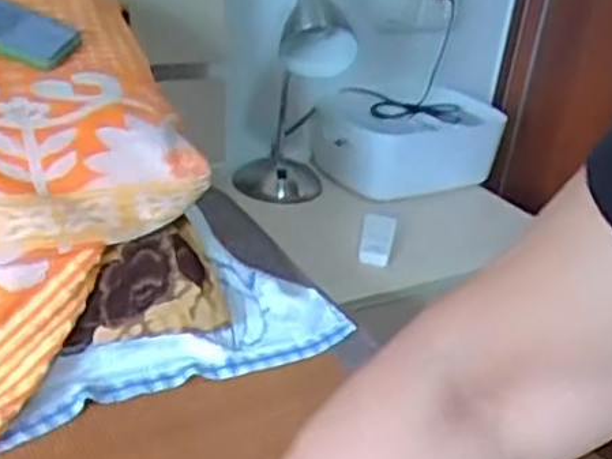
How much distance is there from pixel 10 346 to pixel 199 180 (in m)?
0.214

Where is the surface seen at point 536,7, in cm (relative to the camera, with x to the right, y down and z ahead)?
(41.9, -40.4, 152.7)

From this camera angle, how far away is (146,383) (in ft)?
2.523

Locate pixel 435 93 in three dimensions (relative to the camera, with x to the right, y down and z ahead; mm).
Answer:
(224, -236, 1451)

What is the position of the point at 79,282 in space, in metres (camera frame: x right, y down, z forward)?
(-0.194, 0.046, 0.720)

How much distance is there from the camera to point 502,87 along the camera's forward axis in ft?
5.347

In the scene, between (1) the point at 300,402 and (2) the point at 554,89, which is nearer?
(1) the point at 300,402

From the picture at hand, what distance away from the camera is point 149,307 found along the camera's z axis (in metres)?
0.769

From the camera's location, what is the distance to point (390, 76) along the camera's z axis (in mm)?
1408

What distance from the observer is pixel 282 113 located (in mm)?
1381

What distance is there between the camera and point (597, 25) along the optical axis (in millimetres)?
1424

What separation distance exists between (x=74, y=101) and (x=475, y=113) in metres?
0.878

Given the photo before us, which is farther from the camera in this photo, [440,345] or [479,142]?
[479,142]

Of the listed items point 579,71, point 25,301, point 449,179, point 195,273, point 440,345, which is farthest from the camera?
point 579,71

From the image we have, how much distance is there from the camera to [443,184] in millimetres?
1337

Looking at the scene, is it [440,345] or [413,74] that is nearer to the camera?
[440,345]

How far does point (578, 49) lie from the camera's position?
147.2cm

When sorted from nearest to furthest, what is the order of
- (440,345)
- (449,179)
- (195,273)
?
(440,345)
(195,273)
(449,179)

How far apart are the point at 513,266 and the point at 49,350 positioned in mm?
475

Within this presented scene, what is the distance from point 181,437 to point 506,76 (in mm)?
1146

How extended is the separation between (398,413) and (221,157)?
36.08 inches

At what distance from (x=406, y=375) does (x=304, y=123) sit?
3.547 ft

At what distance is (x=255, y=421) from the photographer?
722mm
